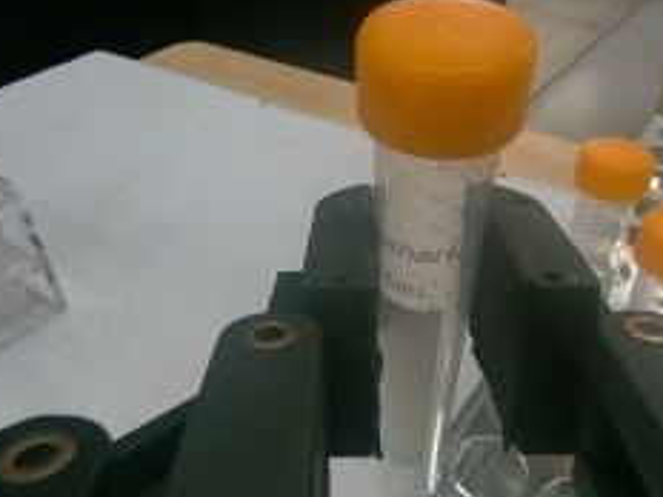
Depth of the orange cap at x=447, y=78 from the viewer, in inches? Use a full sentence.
The range from the camera to the orange cap at x=447, y=78 is 2.4 inches.
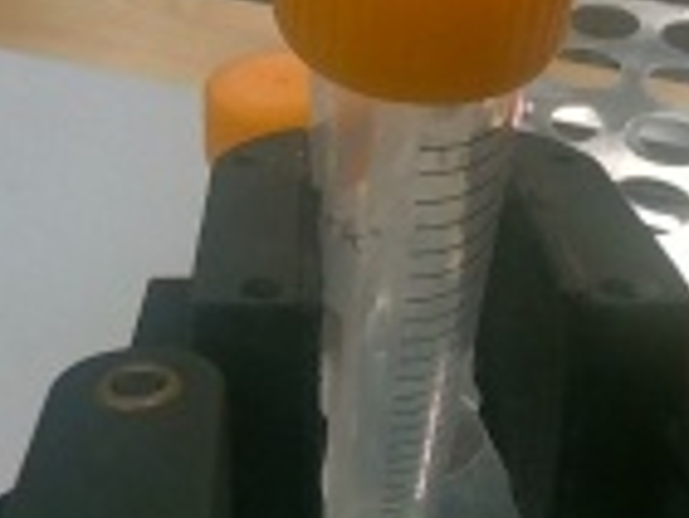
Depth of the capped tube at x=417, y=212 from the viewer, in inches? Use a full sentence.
The range from the camera to the capped tube at x=417, y=212 is 3.0 inches.
